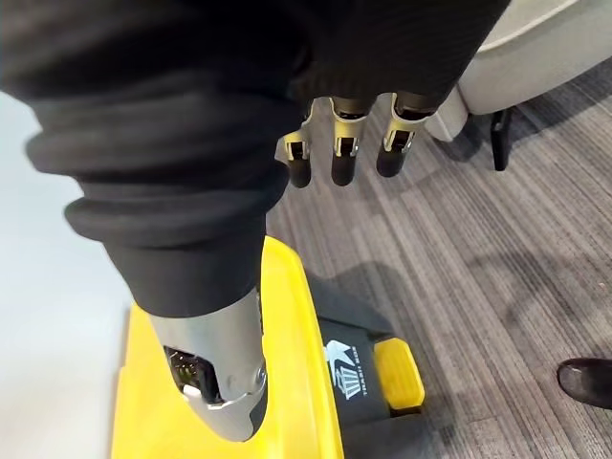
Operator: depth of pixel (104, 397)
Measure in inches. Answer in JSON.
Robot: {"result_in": 15.5}
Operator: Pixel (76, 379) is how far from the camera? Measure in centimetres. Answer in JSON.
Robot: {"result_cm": 37.9}
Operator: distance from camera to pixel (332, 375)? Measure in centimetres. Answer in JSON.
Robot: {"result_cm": 31.2}
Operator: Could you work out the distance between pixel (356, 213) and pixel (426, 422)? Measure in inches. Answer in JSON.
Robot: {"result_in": 18.5}
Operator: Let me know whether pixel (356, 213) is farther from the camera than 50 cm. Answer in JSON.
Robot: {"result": true}
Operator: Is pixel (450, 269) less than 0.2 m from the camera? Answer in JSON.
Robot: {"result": false}
